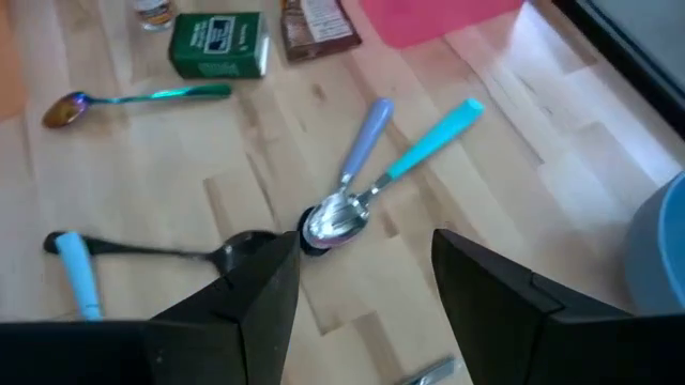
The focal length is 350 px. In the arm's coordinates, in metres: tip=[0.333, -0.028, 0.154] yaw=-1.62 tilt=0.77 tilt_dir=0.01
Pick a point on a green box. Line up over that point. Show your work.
Green box: at (219, 41)
Where the gripper would land: (369, 307)
Error right in the picture ≈ -0.133 m
Error up in the picture ≈ 0.231 m
Picture right, in the arm's axes = (cos(yaw), sin(yaw)) = (cos(-1.62), sin(-1.62)) = (-0.049, -0.999)
Picture up, in the arm's axes = (-sin(yaw), cos(yaw)) = (0.999, -0.049)
Move = error right × picture right + error up × picture up = -0.133 × (-0.049, -0.999) + 0.231 × (0.999, -0.049) = (0.237, 0.122) m
Goal = tip + move = (0.333, -0.028) + (0.237, 0.122) = (0.570, 0.094) m
Distance to move = √(0.237² + 0.122²) = 0.267 m
Lined up already (within 0.02 m)? 0.267 ≥ 0.02, so no
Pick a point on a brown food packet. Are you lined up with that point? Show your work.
Brown food packet: at (319, 32)
Where the gripper would land: (369, 307)
Error right in the picture ≈ -0.045 m
Error up in the picture ≈ 0.268 m
Picture right, in the arm's axes = (cos(yaw), sin(yaw)) = (cos(-1.62), sin(-1.62)) = (-0.049, -0.999)
Picture up, in the arm's axes = (-sin(yaw), cos(yaw)) = (0.999, -0.049)
Move = error right × picture right + error up × picture up = -0.045 × (-0.049, -0.999) + 0.268 × (0.999, -0.049) = (0.270, 0.032) m
Goal = tip + move = (0.333, -0.028) + (0.270, 0.032) = (0.603, 0.004) m
Distance to move = √(0.270² + 0.032²) = 0.272 m
Lined up (within 0.02 m)? 0.272 ≥ 0.02, so no
